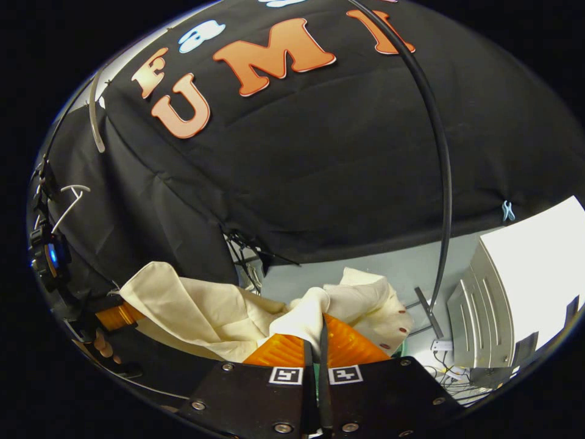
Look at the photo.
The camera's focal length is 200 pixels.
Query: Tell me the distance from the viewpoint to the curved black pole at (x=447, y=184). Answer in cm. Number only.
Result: 25.4
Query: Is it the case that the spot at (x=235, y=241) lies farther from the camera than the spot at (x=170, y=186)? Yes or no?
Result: Yes
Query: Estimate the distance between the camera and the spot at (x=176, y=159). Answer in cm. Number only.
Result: 79.1
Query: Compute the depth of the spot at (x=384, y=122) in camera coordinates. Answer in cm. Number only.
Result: 55.3
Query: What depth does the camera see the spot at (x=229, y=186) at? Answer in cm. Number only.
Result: 86.5
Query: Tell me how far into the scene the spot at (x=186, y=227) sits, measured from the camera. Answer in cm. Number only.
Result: 95.7
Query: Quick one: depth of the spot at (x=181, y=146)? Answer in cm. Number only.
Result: 73.5
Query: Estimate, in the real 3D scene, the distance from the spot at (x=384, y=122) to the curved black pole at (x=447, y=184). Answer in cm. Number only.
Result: 44.1
